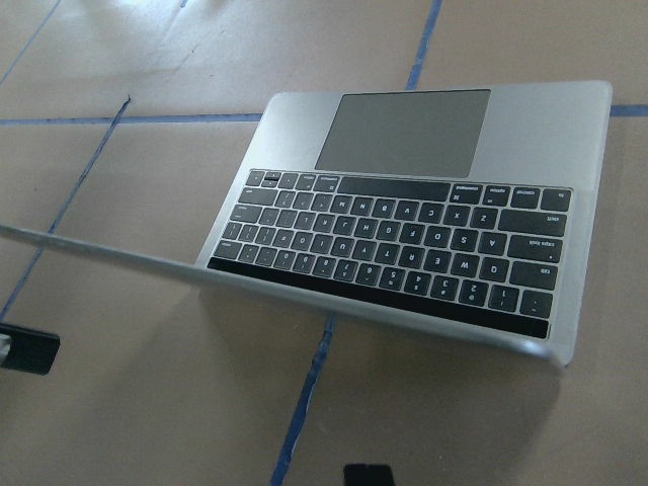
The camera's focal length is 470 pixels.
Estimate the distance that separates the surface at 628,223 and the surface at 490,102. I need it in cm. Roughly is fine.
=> 14
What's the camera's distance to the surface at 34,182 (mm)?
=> 630
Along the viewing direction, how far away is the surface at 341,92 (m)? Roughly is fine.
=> 0.45
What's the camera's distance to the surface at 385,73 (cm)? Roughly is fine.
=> 45
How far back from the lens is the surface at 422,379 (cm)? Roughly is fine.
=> 30
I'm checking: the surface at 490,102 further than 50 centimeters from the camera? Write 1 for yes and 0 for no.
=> 0
